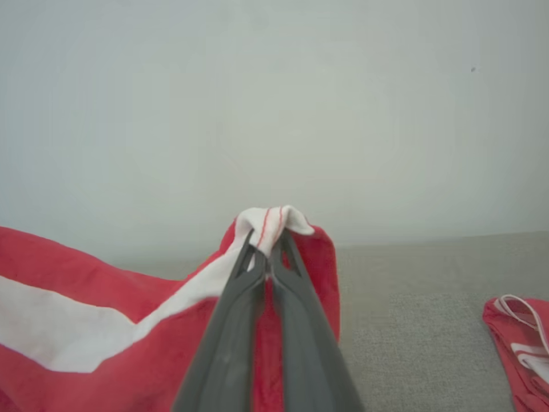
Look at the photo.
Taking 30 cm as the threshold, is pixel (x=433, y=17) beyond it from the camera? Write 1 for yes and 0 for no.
1

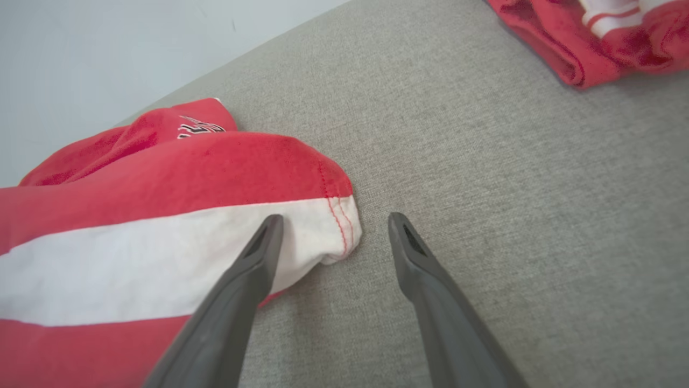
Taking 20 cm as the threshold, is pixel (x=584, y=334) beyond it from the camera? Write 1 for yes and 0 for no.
0

